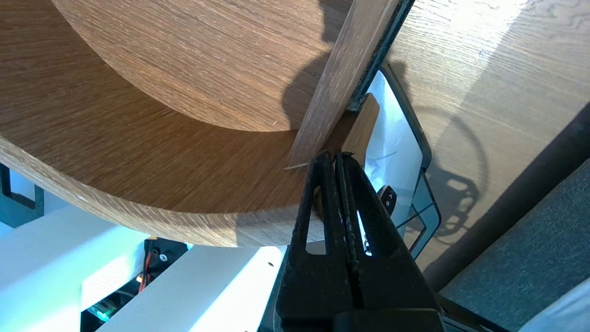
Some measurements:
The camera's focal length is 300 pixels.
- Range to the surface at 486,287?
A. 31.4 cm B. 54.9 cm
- B.
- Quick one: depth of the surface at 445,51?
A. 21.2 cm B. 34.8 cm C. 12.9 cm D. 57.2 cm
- D.
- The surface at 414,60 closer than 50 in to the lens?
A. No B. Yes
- B.
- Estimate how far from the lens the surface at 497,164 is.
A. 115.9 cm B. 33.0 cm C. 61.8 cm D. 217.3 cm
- C.
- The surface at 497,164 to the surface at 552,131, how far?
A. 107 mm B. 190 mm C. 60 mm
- A.
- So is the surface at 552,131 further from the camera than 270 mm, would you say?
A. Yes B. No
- A.
